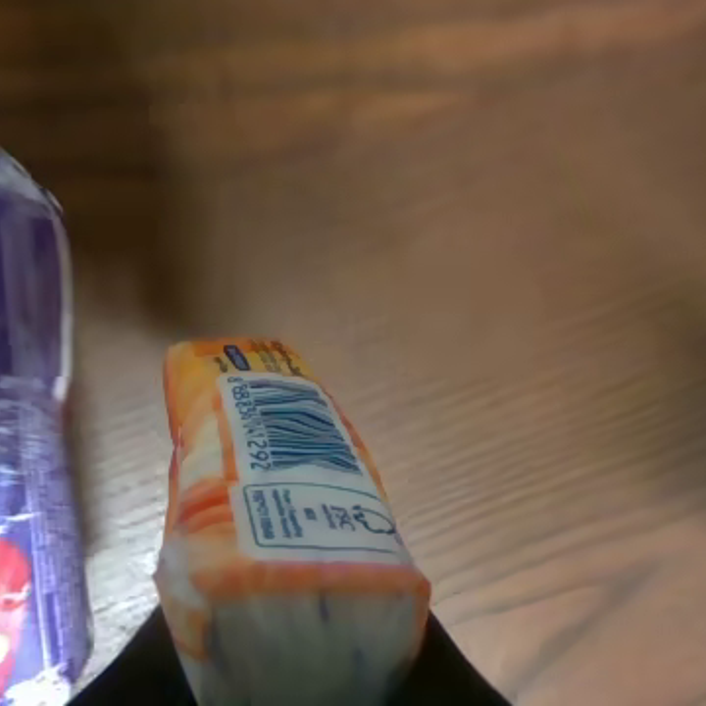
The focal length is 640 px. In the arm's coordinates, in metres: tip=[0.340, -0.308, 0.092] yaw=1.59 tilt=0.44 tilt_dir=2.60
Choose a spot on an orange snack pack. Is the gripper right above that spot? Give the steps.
Orange snack pack: pixel (283, 491)
Going straight down, the gripper lands at: (281, 579)
Gap right in the image ≈ -0.004 m
Gap up in the image ≈ 0.018 m
Image right, in the arm's axes = (cos(yaw), sin(yaw)) = (cos(1.59), sin(1.59)) = (-0.019, 1.000)
Image up, in the arm's axes = (-sin(yaw), cos(yaw)) = (-1.000, -0.019)
Move = gap right × image right + gap up × image up = -0.004 × (-0.019, 1.000) + 0.018 × (-1.000, -0.019) = (-0.018, -0.004) m
New position = tip + move = (0.340, -0.308) + (-0.018, -0.004) = (0.322, -0.312) m
Distance to move = √((-0.018)² + (-0.004)²) = 0.018 m
Lined up (within 0.02 m)? 0.018 < 0.02, so yes
